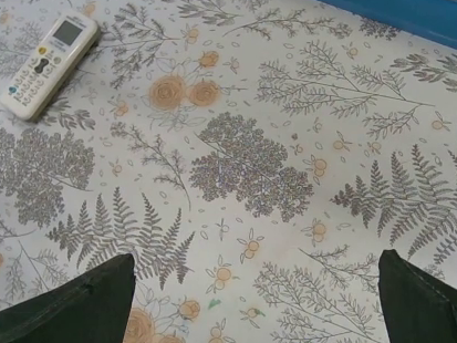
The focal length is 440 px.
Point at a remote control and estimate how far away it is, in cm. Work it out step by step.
Position in the image: (52, 61)
Edges: (13, 112), (86, 16)
Size in pixels = sqrt((86 - 13)**2 + (112 - 16)**2) = 121 px
Actual size ~ 12.9 cm
Depth = focal length * actual size / size in pixels = 440 * 12.9 / 121 = 46.9 cm
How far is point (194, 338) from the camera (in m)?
0.383
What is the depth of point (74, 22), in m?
0.467
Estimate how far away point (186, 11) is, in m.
0.468
